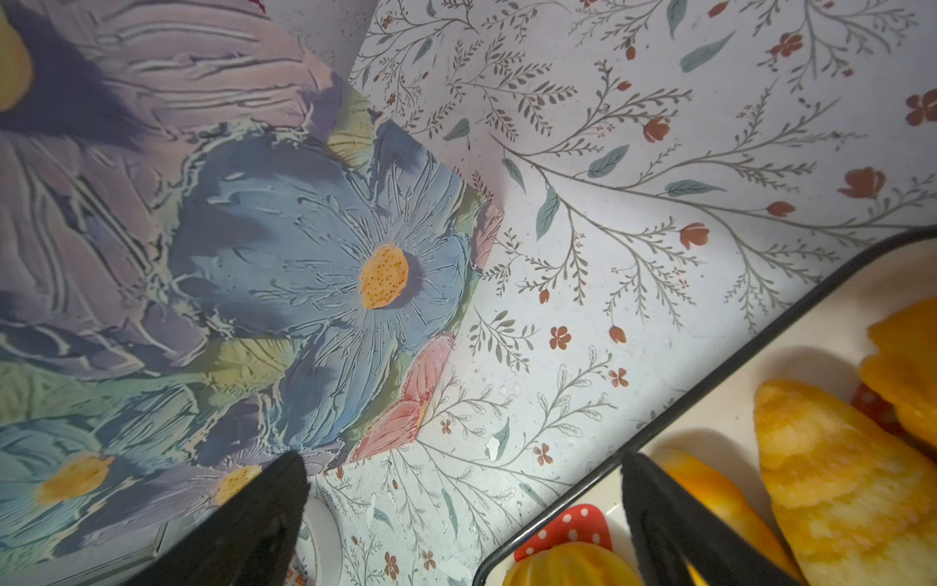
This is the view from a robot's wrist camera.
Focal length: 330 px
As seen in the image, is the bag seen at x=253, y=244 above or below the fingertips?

Above.

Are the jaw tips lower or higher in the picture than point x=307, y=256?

Lower.

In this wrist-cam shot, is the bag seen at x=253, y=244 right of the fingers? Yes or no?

No.

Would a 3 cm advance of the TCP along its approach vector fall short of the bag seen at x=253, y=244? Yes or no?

Yes.

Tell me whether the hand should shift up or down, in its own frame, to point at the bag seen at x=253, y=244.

Up.

